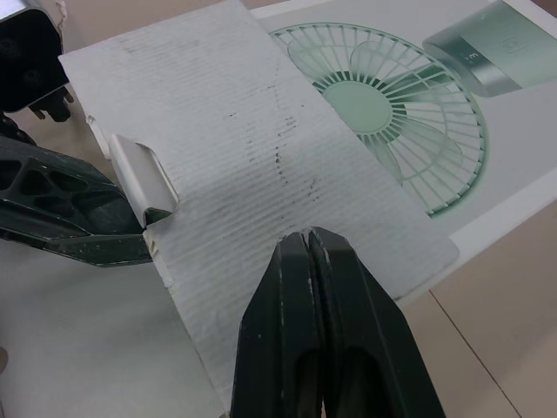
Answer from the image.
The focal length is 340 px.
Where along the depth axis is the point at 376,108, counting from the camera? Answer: 5.5 in.
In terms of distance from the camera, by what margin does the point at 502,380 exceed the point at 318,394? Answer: 5.0 in.
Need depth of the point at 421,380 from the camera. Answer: 2.2 in.
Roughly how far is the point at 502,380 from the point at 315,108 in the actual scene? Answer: 7.3 in.
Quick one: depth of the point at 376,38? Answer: 6.5 in.
